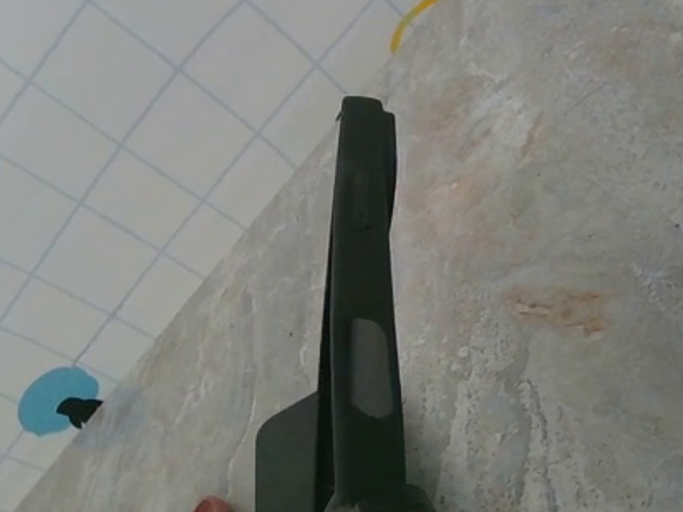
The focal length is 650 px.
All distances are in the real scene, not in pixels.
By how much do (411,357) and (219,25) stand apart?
0.304 metres

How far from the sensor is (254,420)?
1.304ft

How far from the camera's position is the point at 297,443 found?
328 mm

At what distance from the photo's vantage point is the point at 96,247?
21.66 inches

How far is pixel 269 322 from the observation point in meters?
0.443

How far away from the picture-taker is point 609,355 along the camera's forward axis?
0.239 m

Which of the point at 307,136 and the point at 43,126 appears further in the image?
the point at 307,136

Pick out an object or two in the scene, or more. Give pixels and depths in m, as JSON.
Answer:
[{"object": "table", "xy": [660, 302], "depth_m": 0.233}, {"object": "phone case", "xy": [287, 486], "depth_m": 0.320}]

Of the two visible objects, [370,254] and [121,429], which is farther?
[121,429]

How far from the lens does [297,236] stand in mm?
475

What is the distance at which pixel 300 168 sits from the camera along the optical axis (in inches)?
20.78

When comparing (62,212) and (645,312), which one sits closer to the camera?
(645,312)

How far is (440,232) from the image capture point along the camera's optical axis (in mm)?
351

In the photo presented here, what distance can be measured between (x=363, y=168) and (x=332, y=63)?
41.8cm

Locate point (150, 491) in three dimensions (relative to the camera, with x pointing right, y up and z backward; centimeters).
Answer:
(-13.4, -16.5, -45.3)

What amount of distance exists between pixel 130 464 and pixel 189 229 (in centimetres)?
19.7

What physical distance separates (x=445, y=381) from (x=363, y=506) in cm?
22.5

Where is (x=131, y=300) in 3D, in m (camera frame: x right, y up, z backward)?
(-0.186, -0.040, -0.583)
